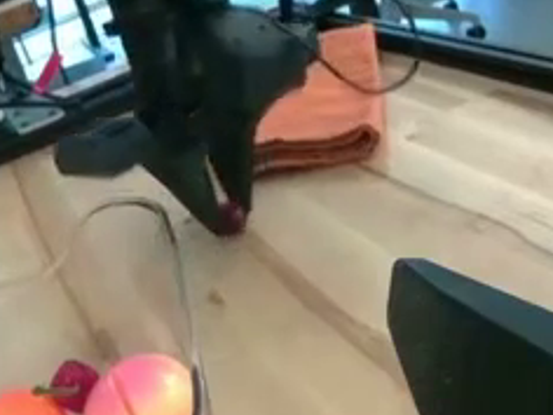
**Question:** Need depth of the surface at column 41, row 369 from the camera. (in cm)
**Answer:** 40.9

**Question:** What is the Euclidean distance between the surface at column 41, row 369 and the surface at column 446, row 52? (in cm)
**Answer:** 42.4

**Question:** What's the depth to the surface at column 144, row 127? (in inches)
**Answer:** 16.4

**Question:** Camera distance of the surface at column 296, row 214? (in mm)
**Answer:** 497

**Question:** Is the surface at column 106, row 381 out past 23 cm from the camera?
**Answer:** yes

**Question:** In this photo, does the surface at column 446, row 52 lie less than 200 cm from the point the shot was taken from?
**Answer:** yes

